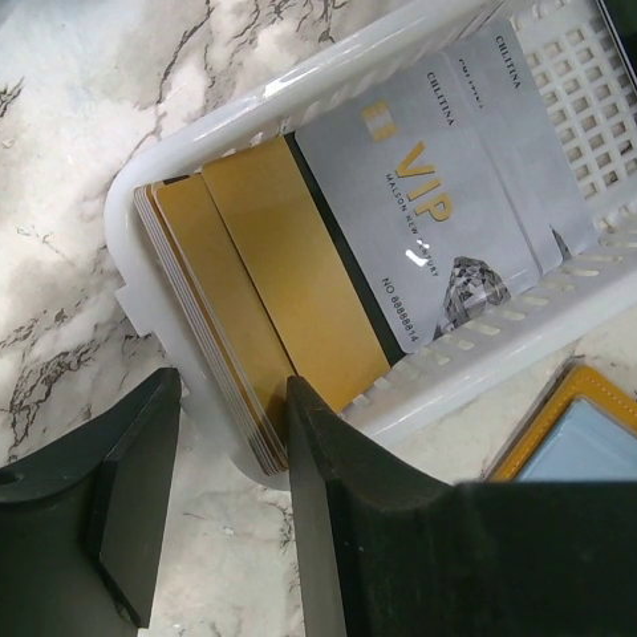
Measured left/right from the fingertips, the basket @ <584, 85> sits 12.6 centimeters to the right.
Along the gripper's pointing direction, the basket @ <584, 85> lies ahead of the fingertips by 10.2 centimeters.
